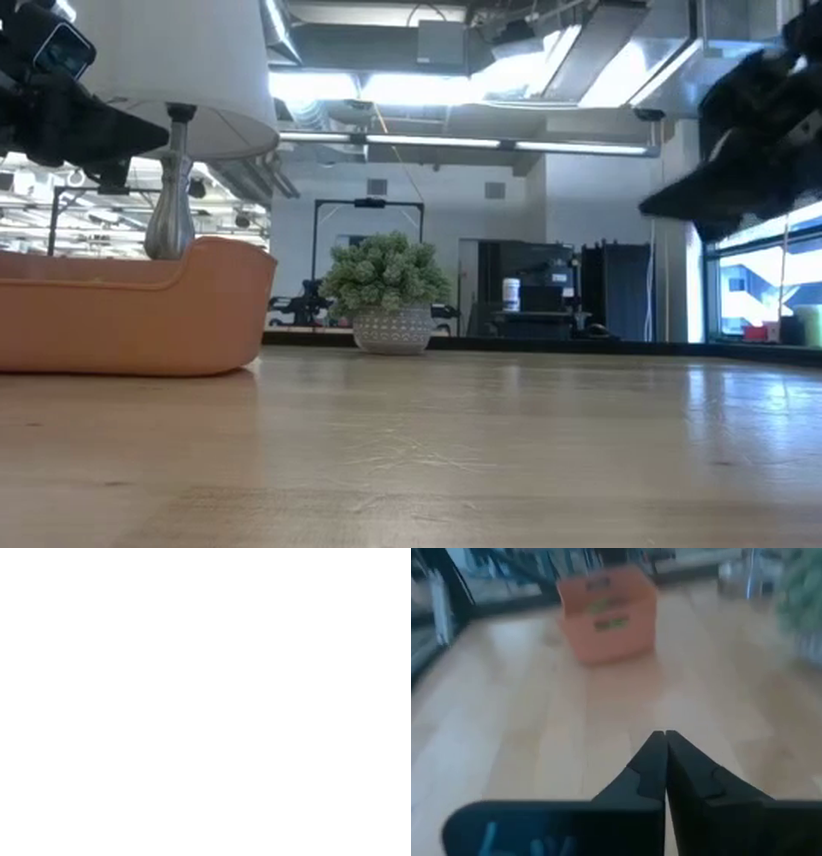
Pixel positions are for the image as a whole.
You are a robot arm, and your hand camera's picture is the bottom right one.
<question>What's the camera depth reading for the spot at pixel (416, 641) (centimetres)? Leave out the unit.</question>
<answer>61.3</answer>
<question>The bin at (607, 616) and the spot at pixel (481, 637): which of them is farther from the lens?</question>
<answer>spot at pixel (481, 637)</answer>
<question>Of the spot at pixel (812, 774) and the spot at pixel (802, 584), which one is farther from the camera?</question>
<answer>spot at pixel (802, 584)</answer>
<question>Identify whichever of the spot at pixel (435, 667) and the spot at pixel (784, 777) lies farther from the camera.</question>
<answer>spot at pixel (435, 667)</answer>
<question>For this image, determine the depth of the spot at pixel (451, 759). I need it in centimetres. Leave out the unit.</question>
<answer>31.1</answer>
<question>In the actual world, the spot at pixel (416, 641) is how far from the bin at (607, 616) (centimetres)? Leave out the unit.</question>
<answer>47.7</answer>
